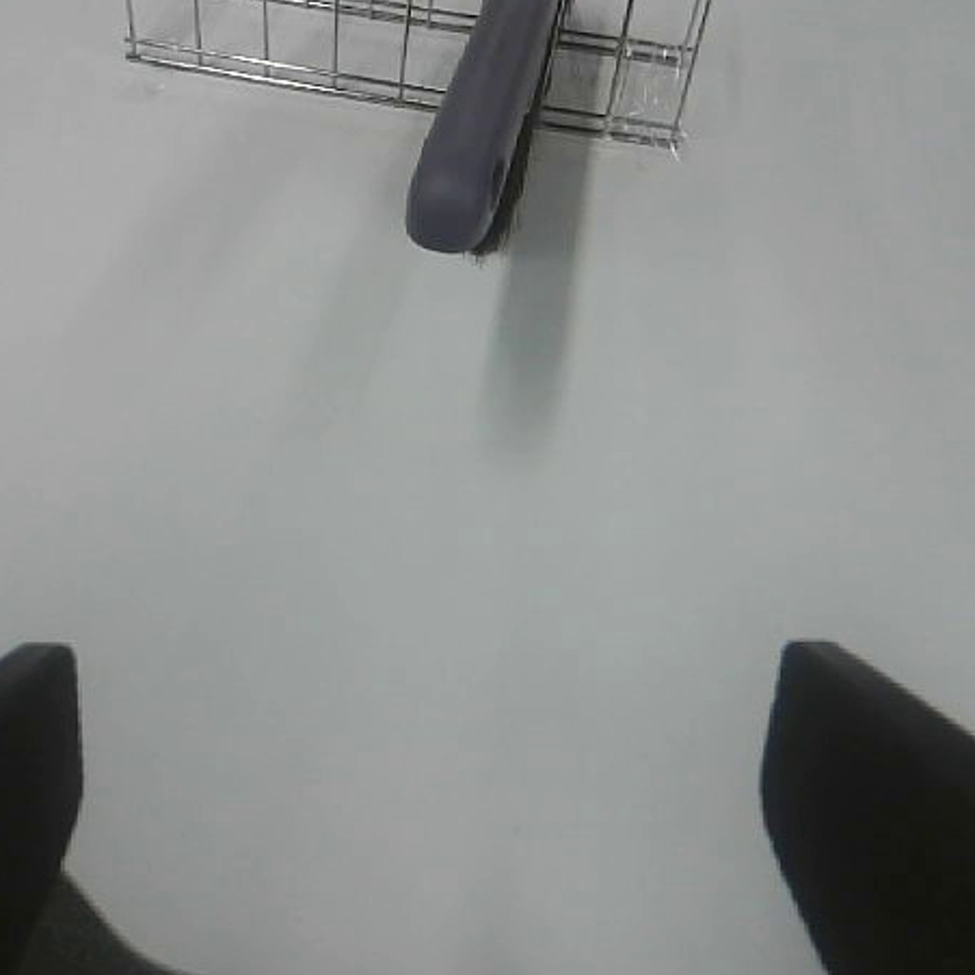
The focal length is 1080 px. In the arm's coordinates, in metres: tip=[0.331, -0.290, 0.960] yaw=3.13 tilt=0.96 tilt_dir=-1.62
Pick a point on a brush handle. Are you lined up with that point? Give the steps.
Brush handle: pixel (470, 150)
Where the gripper would land if it went straight down: below the picture
Offset right in the picture ~ 0.025 m
Offset up in the picture ~ 0.227 m
Picture right, in the arm's axes = (cos(yaw), sin(yaw)) = (cos(3.13), sin(3.13)) = (-1.000, 0.012)
Picture up, in the arm's axes = (-sin(yaw), cos(yaw)) = (-0.012, -1.000)
Move = offset right * picture right + offset up * picture up = 0.025 * (-1.000, 0.012) + 0.227 * (-0.012, -1.000) = (-0.028, -0.227) m
Goal = tip + move = (0.331, -0.290) + (-0.028, -0.227) = (0.303, -0.517) m
Distance to move = sqrt((-0.028)**2 + (-0.227)**2) = 0.229 m
Lined up (within 0.02 m)? 0.229 >= 0.02, so no
